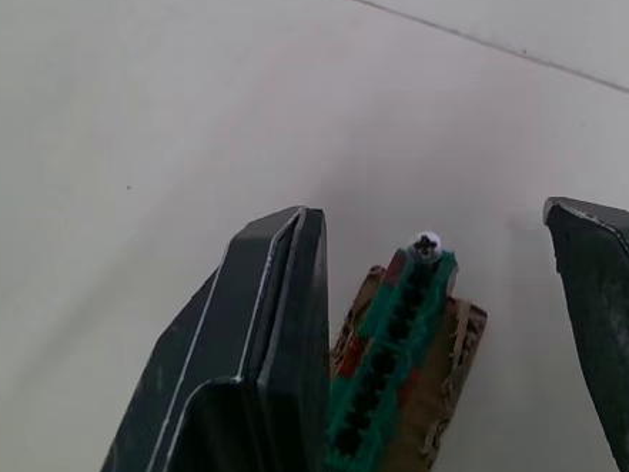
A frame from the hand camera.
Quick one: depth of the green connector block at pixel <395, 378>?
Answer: 0.095 m
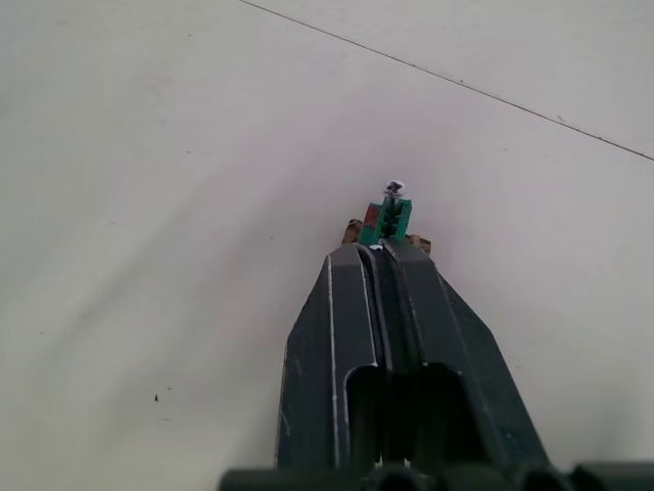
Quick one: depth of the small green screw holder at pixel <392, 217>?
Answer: 0.106 m
